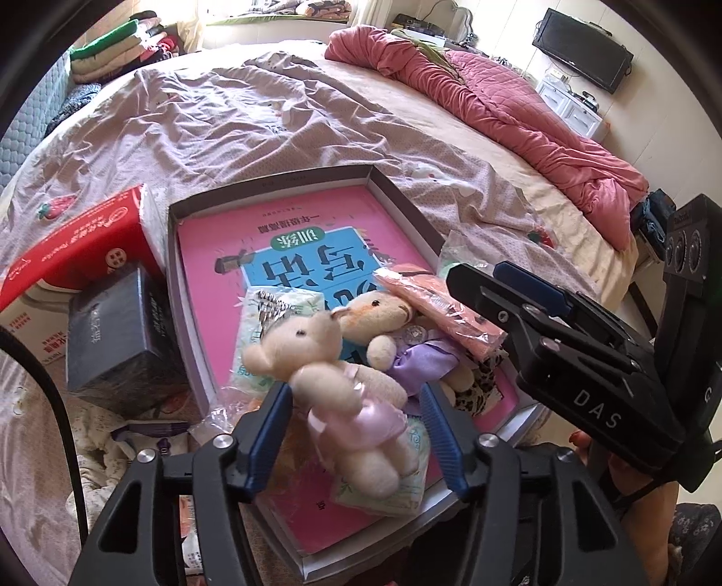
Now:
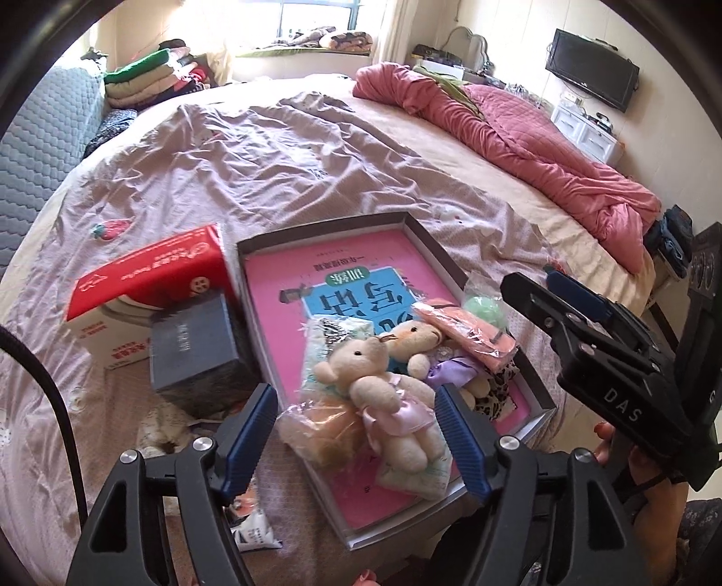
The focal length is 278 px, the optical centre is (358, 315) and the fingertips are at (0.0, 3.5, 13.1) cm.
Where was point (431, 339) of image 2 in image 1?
[398, 316]
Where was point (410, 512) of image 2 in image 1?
[377, 532]
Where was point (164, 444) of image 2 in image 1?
[91, 452]
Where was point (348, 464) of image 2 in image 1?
[291, 483]
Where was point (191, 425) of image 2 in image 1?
[117, 429]
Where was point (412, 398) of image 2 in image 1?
[375, 395]
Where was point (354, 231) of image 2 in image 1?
[309, 186]
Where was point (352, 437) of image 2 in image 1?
[293, 451]
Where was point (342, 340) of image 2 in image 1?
[280, 317]
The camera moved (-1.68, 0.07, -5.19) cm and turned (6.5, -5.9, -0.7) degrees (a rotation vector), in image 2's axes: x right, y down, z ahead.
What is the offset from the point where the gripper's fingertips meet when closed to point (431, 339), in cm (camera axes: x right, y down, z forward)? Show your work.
Match in image 1: (398, 316)
Lens distortion: too large to triangulate
Estimated depth ≈ 21.7 cm
Right of the camera ≈ 5.9 cm
Down from the camera ≈ 2.0 cm
From the fingertips = (right, down, depth) - fingertips = (5.9, 2.0, 21.7) - (0.0, 3.5, 13.1) = (5.9, -1.5, 8.6) cm
Between the fingers? no
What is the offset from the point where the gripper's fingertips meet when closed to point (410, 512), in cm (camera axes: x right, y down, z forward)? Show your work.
Match in image 1: (377, 532)
Lens distortion: too large to triangulate
Estimated depth ≈ 16.5 cm
Right of the camera ≈ 3.9 cm
Down from the camera ≈ 14.6 cm
From the fingertips = (right, down, depth) - fingertips = (3.9, 14.6, 16.5) - (0.0, 3.5, 13.1) = (3.9, 11.1, 3.4) cm
Between the fingers? no
